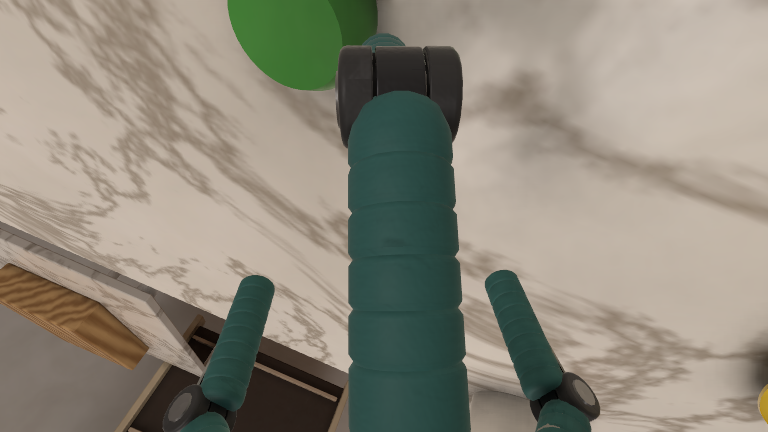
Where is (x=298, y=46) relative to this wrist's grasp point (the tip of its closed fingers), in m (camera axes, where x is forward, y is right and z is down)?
(-0.007, -0.029, -0.063)

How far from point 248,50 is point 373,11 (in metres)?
0.048

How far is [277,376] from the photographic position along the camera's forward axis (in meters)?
2.199

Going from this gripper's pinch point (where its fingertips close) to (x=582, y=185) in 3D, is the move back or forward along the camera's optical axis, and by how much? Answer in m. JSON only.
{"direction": "forward", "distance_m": 0.023}

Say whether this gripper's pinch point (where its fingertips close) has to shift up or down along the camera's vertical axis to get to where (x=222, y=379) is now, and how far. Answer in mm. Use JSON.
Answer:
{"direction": "down", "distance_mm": 46}

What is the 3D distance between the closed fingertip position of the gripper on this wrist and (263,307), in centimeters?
5.4

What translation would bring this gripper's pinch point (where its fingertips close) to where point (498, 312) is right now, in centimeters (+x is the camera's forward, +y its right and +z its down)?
(0.4, 4.4, 3.3)

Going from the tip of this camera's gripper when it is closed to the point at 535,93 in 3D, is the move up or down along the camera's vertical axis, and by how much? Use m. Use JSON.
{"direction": "up", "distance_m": 0.049}

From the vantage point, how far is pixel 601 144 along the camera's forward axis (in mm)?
138

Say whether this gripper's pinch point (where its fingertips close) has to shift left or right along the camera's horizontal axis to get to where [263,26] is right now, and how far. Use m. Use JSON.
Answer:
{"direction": "left", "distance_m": 0.040}

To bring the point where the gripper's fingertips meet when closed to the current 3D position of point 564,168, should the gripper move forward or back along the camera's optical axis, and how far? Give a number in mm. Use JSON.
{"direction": "forward", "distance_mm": 20}

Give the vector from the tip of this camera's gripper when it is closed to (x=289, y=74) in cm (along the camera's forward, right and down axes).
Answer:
(0.3, -3.5, -5.7)

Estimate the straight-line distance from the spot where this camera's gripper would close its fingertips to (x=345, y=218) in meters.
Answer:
0.102

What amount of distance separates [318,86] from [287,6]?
0.028 m

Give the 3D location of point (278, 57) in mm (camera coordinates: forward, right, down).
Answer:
(130, -38, -58)

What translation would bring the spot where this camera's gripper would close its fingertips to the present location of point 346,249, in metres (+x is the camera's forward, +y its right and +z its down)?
(0.128, -0.026, 0.020)

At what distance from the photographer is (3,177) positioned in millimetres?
382

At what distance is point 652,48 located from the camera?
0.360 ft

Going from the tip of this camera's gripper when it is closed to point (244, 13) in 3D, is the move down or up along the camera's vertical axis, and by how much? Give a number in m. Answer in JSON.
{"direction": "up", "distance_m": 0.073}

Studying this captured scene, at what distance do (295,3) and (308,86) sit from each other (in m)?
0.029
